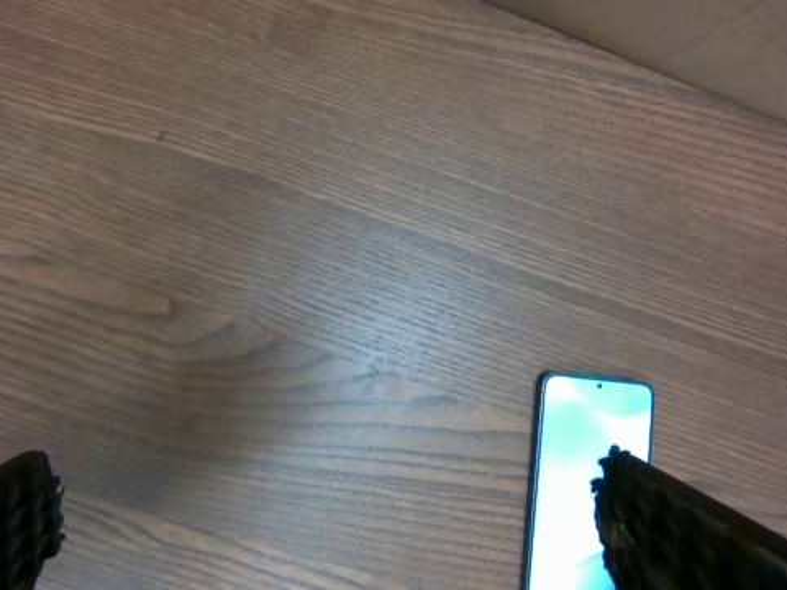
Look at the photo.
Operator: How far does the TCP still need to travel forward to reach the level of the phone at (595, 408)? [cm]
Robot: 19.8
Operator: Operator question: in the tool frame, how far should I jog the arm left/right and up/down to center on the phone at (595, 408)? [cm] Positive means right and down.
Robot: [+17.7, +13.9]
